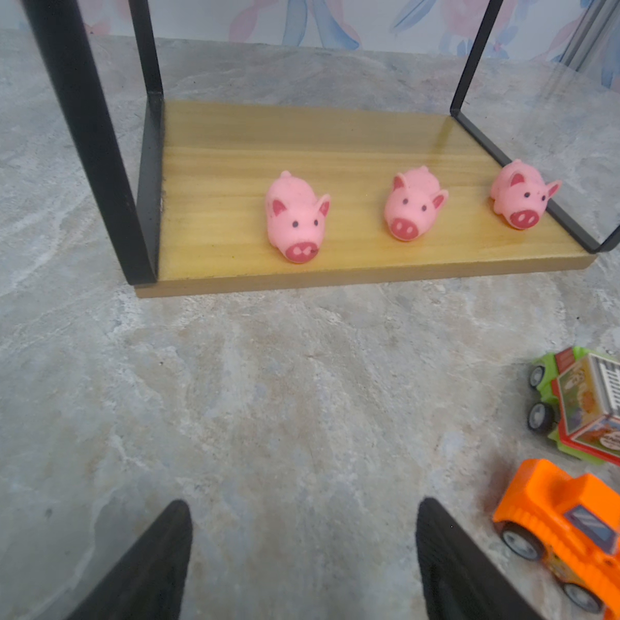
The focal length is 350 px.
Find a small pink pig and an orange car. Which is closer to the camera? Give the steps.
Small pink pig: pixel (520, 192), depth ≈ 22.7 cm
Orange car: pixel (558, 515), depth ≈ 11.6 cm
Compare the depths: 11.6 < 22.7
Closer: orange car
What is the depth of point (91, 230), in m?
0.200
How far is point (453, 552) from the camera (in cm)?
7.3
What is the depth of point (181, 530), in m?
0.085
